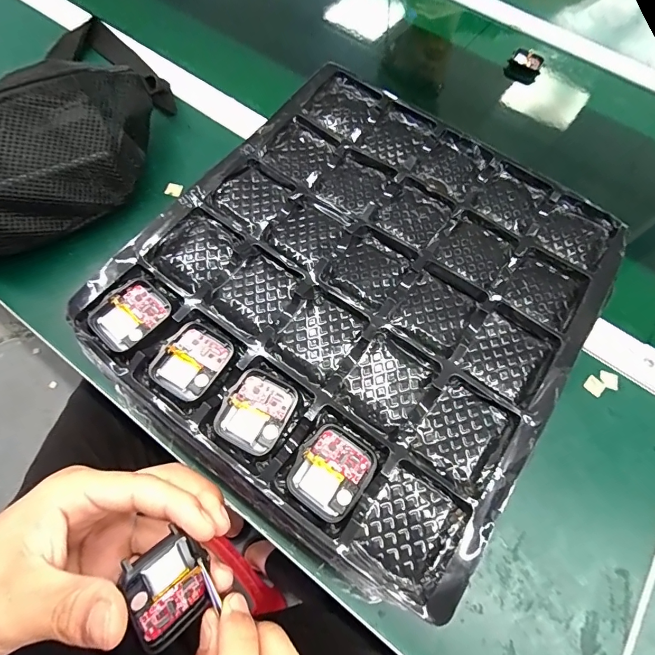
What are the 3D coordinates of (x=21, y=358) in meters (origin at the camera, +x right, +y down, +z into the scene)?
(-0.836, 0.086, 1.054)

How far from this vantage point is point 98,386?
33.2cm

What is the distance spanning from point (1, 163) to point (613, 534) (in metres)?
0.580

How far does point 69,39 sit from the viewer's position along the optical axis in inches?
19.38

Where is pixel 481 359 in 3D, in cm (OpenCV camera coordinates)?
(9.3, 2.0, 23.3)

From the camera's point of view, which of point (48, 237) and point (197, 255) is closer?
point (197, 255)

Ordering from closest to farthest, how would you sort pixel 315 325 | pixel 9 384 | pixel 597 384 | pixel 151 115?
pixel 315 325 → pixel 597 384 → pixel 151 115 → pixel 9 384

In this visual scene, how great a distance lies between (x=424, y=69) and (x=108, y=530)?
1267 mm

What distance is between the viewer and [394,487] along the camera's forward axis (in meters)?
0.209

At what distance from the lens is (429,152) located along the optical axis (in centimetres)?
30.2

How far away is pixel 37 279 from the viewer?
373 millimetres

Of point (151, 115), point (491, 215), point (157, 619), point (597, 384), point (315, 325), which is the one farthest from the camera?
point (151, 115)

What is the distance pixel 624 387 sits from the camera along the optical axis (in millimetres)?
355

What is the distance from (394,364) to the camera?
232 millimetres

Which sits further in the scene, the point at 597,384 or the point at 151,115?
the point at 151,115

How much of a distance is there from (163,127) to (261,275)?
11.99 inches

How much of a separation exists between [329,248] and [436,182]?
10.0 cm

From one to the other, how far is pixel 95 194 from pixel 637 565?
557 millimetres

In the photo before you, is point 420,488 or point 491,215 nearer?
point 420,488

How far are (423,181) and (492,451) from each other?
0.639 feet

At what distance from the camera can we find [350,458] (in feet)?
0.686

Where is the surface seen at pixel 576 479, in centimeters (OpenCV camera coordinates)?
(20.5, 12.5, 31.7)

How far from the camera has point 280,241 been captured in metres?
0.266
